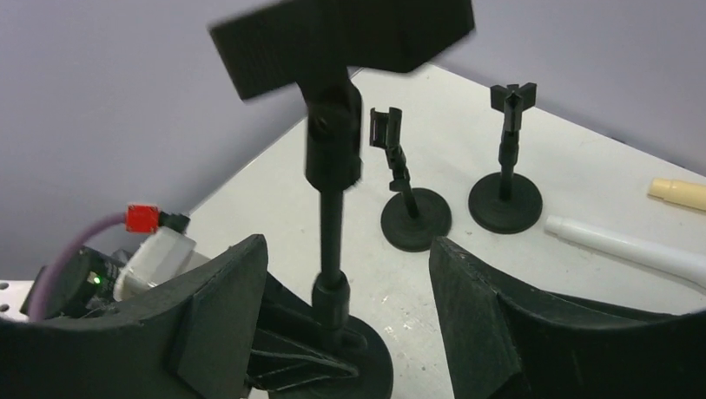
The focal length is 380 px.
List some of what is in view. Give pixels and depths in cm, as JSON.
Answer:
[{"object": "pole", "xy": [332, 216], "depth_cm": 18.3}]

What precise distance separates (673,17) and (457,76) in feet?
1.260

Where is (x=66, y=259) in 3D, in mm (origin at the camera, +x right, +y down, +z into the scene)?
(-209, 44, 273)

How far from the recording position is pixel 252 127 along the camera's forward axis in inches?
32.48

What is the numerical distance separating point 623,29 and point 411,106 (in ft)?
1.229

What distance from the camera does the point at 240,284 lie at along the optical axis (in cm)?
11.3

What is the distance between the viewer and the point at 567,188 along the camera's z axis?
585 mm

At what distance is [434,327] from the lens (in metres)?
0.525

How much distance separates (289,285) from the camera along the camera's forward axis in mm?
623

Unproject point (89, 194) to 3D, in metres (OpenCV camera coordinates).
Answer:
(-0.469, -0.009, 0.666)

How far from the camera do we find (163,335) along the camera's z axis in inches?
2.69

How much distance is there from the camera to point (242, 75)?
124 mm

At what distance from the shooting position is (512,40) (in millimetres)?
635

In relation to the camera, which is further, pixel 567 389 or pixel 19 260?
pixel 19 260

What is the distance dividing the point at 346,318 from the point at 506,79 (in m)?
0.629

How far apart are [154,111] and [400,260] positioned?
1.654 feet

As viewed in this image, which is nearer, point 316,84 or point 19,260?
point 316,84

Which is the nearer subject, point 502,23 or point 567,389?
point 567,389
